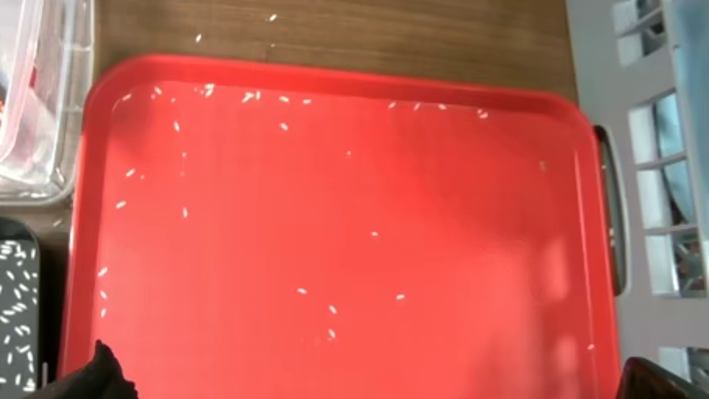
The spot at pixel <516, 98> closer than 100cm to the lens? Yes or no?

Yes.

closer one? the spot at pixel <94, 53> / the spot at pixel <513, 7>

Between the spot at pixel <94, 53> and the spot at pixel <513, 7>, the one that comes first in depth is the spot at pixel <94, 53>.

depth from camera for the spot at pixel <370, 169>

In camera coordinates, the spot at pixel <370, 169> has a depth of 40cm.

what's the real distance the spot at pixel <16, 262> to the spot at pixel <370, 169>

A string stretched from the spot at pixel <16, 262> to the spot at pixel <370, 169> would measure 25cm.

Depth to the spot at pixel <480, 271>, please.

The spot at pixel <480, 271> has a depth from the camera of 40cm.

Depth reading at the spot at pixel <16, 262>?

The distance from the camera to the spot at pixel <16, 262> is 33cm.

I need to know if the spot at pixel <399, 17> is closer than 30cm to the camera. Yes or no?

No.

